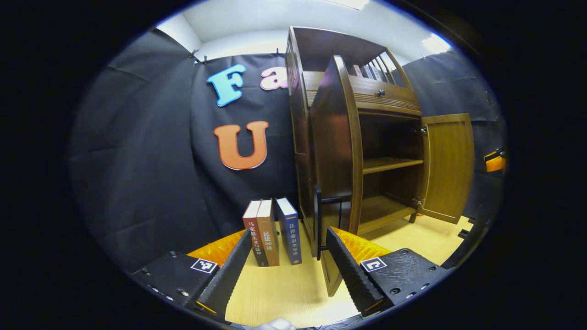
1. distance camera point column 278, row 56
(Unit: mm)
777
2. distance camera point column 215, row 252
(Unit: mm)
87
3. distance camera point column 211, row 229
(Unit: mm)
731
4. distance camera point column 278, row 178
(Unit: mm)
859
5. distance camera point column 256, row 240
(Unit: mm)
407
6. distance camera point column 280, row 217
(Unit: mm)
498
